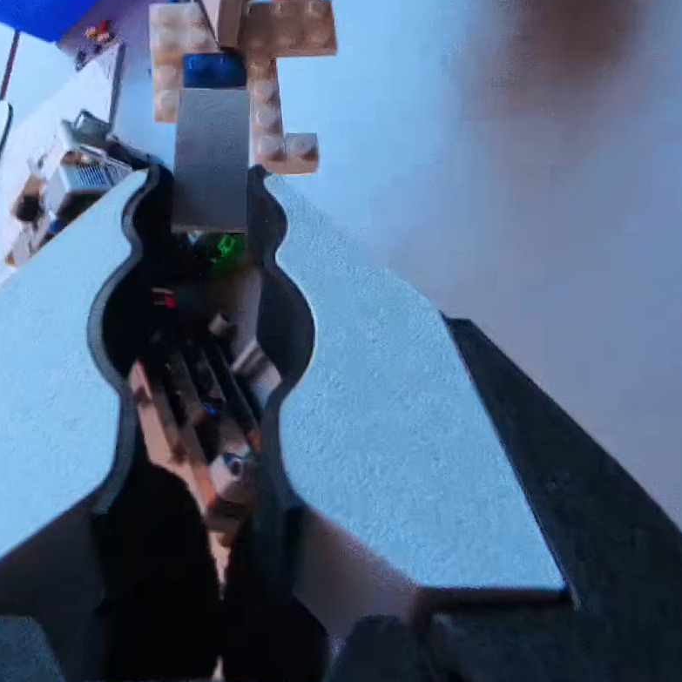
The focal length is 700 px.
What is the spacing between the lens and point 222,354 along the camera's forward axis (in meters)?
0.282

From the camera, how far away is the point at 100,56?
445 millimetres

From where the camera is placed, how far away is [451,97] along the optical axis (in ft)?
0.801

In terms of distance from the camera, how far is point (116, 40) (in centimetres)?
44.5

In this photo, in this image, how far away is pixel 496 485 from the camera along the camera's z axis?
0.080m

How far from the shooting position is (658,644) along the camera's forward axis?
0.230ft

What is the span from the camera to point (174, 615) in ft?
0.851
